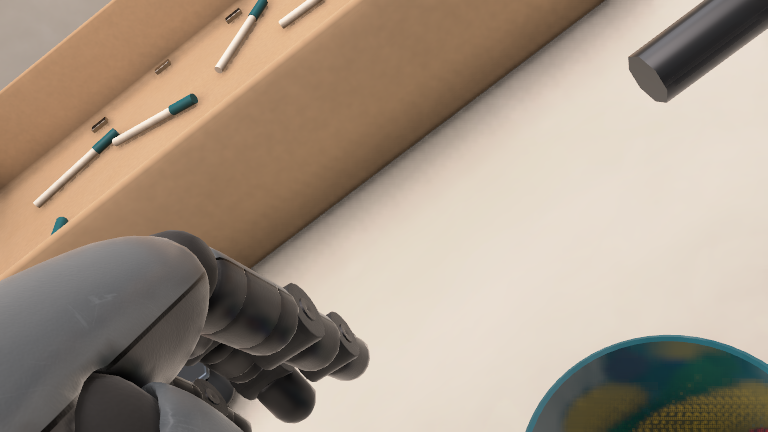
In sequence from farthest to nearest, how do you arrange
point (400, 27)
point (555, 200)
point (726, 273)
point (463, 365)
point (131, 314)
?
1. point (400, 27)
2. point (555, 200)
3. point (463, 365)
4. point (726, 273)
5. point (131, 314)

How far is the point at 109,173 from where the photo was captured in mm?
732

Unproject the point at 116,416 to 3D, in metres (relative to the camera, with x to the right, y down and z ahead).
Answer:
(-0.033, 0.025, 0.079)

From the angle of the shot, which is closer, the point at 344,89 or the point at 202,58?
the point at 344,89

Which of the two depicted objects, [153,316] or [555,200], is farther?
[555,200]

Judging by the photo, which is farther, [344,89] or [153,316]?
[344,89]

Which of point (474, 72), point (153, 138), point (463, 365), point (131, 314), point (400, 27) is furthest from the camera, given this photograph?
point (153, 138)

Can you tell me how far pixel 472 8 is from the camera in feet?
1.36

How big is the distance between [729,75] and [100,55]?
0.79 meters

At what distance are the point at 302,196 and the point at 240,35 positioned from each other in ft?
1.30

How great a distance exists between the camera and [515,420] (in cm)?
28.2

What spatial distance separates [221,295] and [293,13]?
2.068 ft

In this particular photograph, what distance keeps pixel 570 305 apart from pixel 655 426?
9.6 cm

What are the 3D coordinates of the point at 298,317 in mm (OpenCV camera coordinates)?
(-22, 26, 166)

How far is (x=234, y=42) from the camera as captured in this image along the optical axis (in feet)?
2.50

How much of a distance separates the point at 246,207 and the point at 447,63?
6.56 inches

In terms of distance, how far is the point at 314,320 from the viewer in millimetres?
174

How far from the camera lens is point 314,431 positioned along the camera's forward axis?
339mm

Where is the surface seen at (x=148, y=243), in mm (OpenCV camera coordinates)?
(-43, 5, 118)

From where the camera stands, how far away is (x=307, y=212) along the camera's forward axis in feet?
1.50

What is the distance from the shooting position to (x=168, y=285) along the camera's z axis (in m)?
0.11

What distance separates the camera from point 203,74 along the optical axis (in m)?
0.78

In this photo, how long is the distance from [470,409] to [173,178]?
23.7 centimetres
